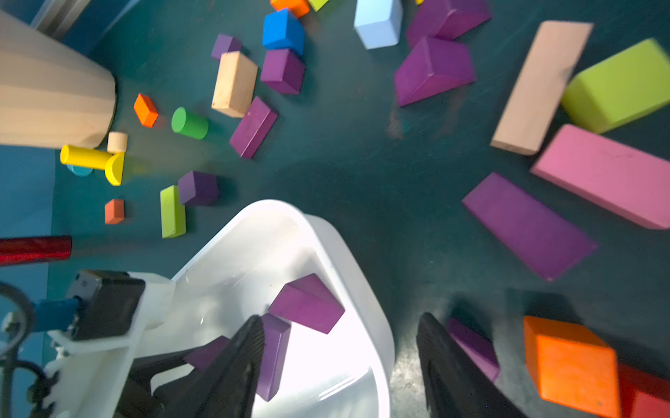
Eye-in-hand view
[request] Sideways move to line up with the orange cube near (145,109), please. (in mm) Use a full sentence.
[reply] For the fingers to line up with the orange cube near (145,109), the hand should shift 300 millimeters left.
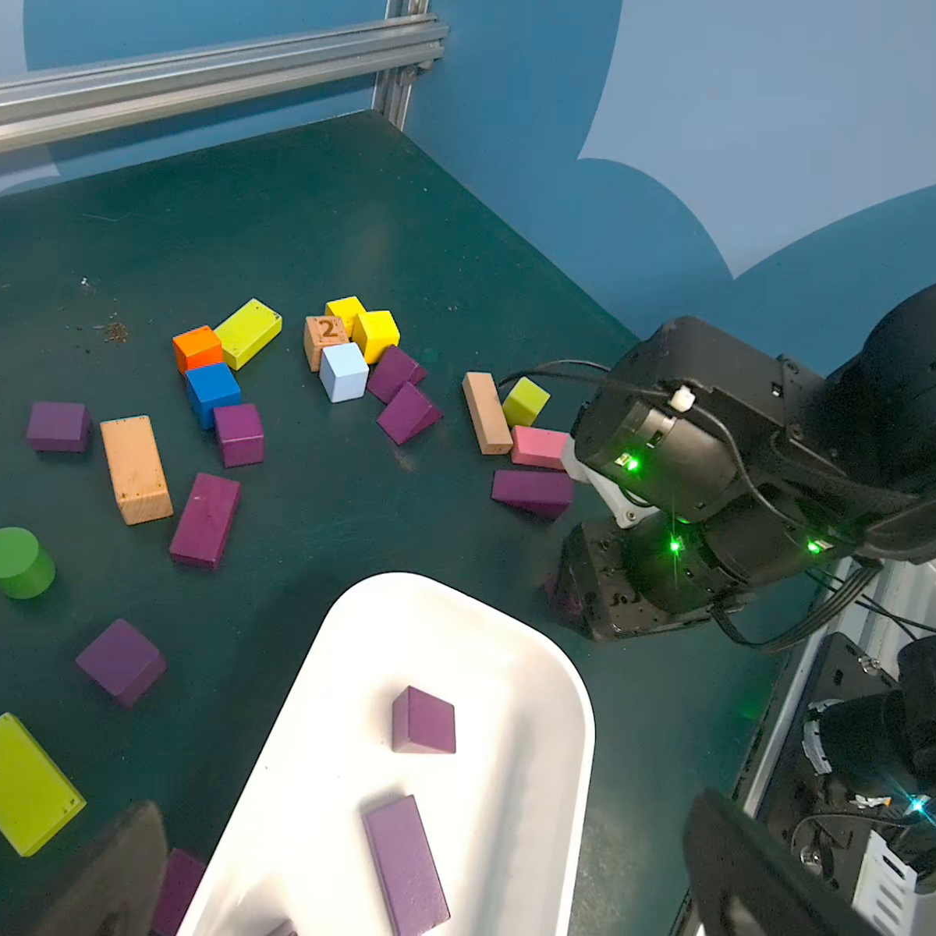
[request] Sideways move to line up with the purple cube near (122,661), please. (in mm) Use a full sentence.
[reply] For the fingers to line up with the purple cube near (122,661), the hand should shift 157 millimeters left.
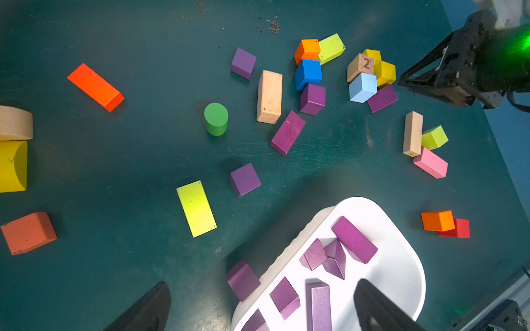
[request] Sideways move to line up with the purple cube near (286,136), please. (in mm) Use a full sentence.
[reply] For the fingers to line up with the purple cube near (286,136), the hand should shift 36 millimeters right.
